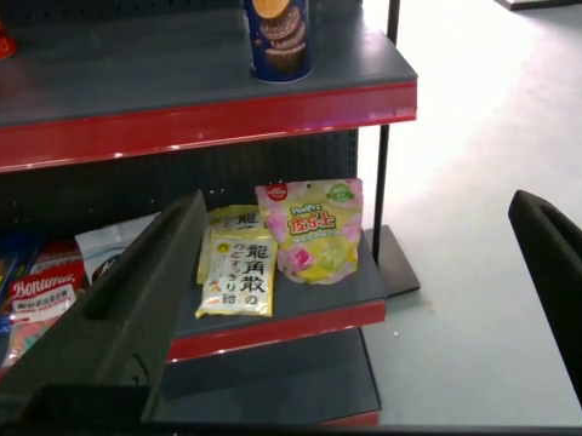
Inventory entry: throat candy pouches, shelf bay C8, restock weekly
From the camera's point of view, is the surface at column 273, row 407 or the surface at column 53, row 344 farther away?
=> the surface at column 273, row 407
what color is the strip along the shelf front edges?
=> red
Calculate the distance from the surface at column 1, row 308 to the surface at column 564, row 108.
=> 252.5 cm
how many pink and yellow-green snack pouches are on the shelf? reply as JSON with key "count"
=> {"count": 1}
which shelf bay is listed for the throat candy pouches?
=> C8
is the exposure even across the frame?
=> No, the floor on the right is very bright while the shelves are much darker.
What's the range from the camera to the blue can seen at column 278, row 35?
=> 37.5 cm
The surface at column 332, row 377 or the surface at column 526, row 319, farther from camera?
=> the surface at column 526, row 319
